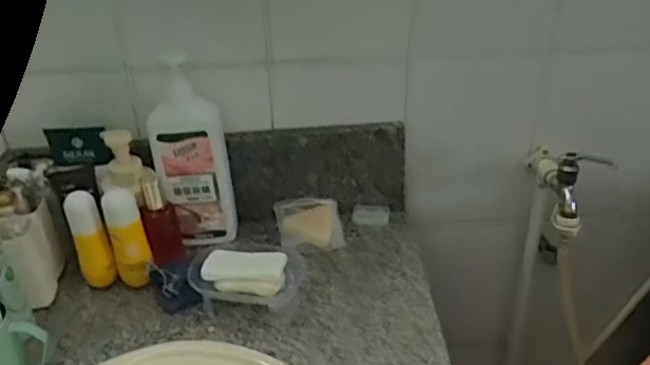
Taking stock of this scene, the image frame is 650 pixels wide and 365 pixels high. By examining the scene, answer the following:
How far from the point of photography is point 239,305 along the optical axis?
31.37 inches

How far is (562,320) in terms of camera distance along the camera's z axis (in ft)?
3.779

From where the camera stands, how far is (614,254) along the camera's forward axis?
1.055 meters

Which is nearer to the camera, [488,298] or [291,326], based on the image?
[291,326]

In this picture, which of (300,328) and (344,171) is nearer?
(300,328)

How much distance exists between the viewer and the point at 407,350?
0.735 m

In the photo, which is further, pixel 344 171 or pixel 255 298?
pixel 344 171

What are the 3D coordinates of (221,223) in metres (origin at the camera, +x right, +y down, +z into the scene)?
(-0.151, 0.059, 0.892)

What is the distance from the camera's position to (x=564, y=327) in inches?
45.77

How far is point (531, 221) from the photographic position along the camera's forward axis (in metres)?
1.009

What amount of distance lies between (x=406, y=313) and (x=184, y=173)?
35.4 centimetres

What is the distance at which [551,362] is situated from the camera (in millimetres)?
1197

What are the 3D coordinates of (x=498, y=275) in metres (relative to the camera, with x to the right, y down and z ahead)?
(0.309, 0.166, 1.094)

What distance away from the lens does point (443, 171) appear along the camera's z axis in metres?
0.916

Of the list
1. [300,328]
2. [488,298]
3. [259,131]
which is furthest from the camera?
[488,298]

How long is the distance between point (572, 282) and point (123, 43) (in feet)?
2.760

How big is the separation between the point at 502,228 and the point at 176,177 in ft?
1.759

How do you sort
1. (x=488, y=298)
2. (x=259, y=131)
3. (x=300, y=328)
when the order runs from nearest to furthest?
(x=300, y=328) < (x=259, y=131) < (x=488, y=298)

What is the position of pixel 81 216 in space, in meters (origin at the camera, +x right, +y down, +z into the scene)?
(-0.314, 0.044, 0.793)

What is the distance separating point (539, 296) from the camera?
1.117 metres

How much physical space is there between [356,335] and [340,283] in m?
0.095

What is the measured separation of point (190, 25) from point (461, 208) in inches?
19.78

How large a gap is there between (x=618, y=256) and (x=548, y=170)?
0.270 meters
